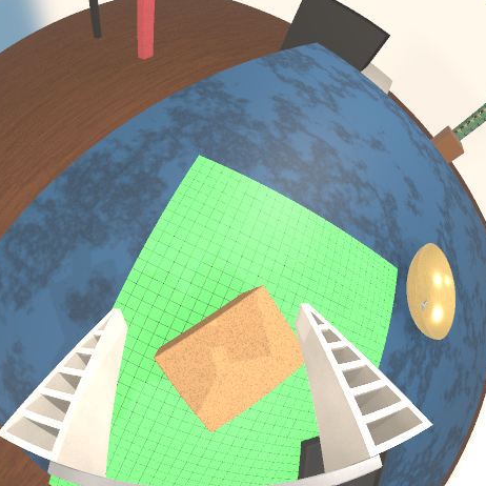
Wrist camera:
the bowl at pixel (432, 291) horizontal side vs hand: right
TCP approach offset of the bowl (cm): 11.7
the spot at pixel (341, 265) fingertip range (cm): 22.4
the box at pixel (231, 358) distance from fingertips (cm): 6.4
